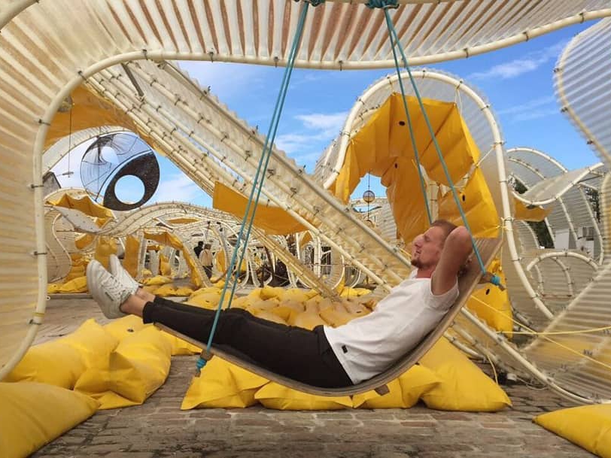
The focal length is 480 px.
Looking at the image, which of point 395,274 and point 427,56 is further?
point 395,274

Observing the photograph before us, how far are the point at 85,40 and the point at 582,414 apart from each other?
3.99 meters

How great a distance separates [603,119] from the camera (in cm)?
545

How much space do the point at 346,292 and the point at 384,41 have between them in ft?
32.5

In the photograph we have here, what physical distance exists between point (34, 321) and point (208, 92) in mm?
2705

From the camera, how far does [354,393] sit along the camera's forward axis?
7.81 feet

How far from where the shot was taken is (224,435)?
301 cm

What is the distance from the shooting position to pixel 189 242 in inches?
883

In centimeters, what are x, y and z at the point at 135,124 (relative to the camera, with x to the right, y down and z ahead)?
(-236, -146, 666)

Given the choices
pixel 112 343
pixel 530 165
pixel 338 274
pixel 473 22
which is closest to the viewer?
pixel 473 22

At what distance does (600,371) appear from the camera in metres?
4.23

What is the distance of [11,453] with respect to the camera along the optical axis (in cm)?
237

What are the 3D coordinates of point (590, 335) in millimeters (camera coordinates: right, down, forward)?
(2744, 1029, 4539)

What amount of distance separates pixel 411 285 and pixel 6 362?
7.75 ft

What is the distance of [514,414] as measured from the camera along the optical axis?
367 cm

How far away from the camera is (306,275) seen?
27.0 feet

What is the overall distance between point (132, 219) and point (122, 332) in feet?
24.6

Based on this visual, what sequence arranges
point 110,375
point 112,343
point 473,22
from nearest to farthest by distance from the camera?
point 473,22 → point 110,375 → point 112,343

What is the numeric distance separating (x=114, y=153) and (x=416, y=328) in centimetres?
1220

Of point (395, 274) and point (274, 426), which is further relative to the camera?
point (395, 274)

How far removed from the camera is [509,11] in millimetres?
2937

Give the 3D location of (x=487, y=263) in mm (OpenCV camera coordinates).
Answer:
(922, 175, 2387)

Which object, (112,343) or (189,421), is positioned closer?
(189,421)
